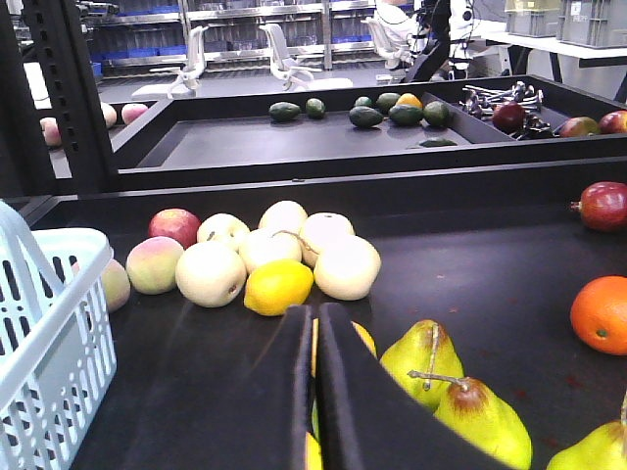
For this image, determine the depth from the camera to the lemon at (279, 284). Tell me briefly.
About 57.5 centimetres from the camera.
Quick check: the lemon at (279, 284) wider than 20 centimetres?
No.
